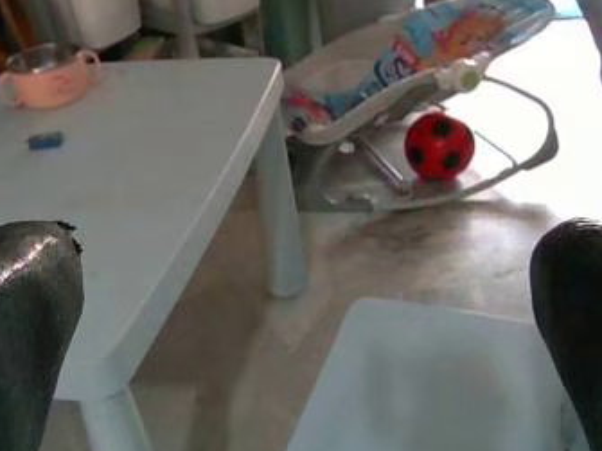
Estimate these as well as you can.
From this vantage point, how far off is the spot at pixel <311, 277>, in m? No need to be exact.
1.41
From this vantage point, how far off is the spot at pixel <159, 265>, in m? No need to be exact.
0.72
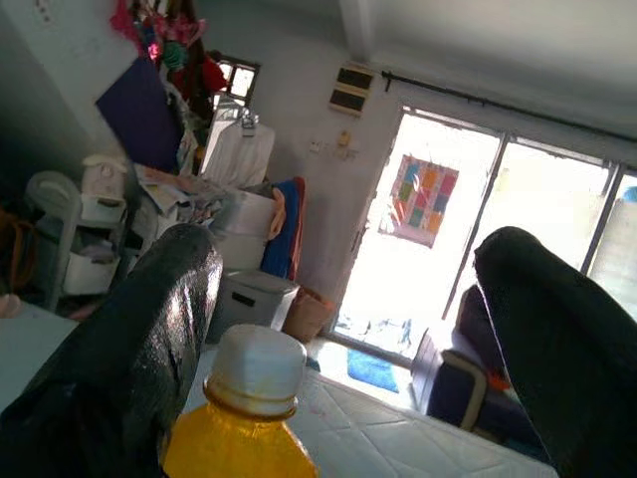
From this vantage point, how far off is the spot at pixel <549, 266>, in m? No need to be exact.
0.08
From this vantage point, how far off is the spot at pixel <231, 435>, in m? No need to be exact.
0.11
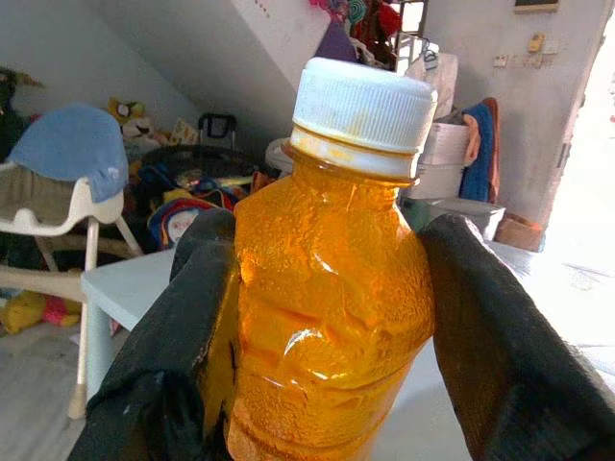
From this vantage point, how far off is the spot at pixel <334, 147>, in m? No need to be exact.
0.07
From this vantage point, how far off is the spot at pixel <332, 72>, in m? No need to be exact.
0.07
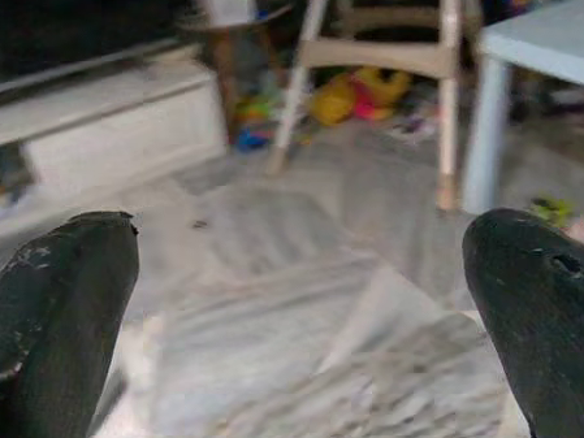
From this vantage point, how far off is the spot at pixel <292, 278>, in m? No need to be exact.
1.19
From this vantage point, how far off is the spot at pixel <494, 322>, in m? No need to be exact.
0.10
